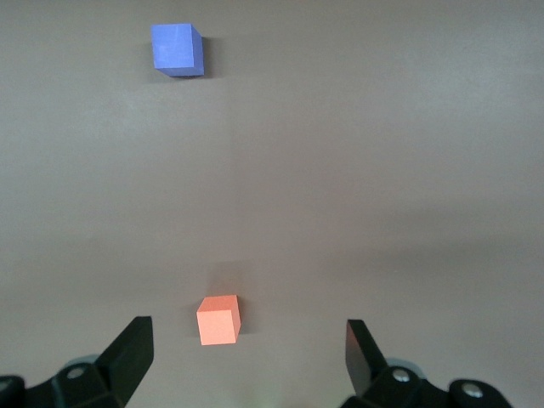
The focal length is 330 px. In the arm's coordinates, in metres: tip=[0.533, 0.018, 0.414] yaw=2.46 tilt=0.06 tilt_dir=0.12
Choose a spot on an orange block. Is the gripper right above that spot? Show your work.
Orange block: pixel (218, 314)
Spot straight below the gripper: (276, 200)
Gap right in the picture ≈ -0.098 m
Gap up in the picture ≈ -0.184 m
Picture right, in the arm's axes = (cos(yaw), sin(yaw)) = (cos(2.46), sin(2.46)) = (-0.777, 0.630)
Picture up, in the arm's axes = (-sin(yaw), cos(yaw)) = (-0.630, -0.777)
Move = gap right · picture right + gap up · picture up = -0.098 · (-0.777, 0.630) + (-0.184) · (-0.630, -0.777) = (0.192, 0.081) m
Target = tip + move = (0.533, 0.018) + (0.192, 0.081) = (0.725, 0.099) m
Length of the move = √(0.192² + 0.081²) = 0.208 m
Lined up (within 0.02 m)? 0.208 ≥ 0.02, so no
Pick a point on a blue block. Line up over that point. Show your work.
Blue block: pixel (178, 57)
Spot straight below the gripper: (276, 200)
Gap right in the picture ≈ -0.139 m
Gap up in the picture ≈ 0.223 m
Picture right, in the arm's axes = (cos(yaw), sin(yaw)) = (cos(2.46), sin(2.46)) = (-0.777, 0.630)
Picture up, in the arm's axes = (-sin(yaw), cos(yaw)) = (-0.630, -0.777)
Move = gap right · picture right + gap up · picture up = -0.139 · (-0.777, 0.630) + 0.223 · (-0.630, -0.777) = (-0.032, -0.261) m
Target = tip + move = (0.533, 0.018) + (-0.032, -0.261) = (0.501, -0.243) m
Length of the move = √((-0.032)² + (-0.261)²) = 0.263 m
Already lined up (within 0.02 m)? 0.263 ≥ 0.02, so no
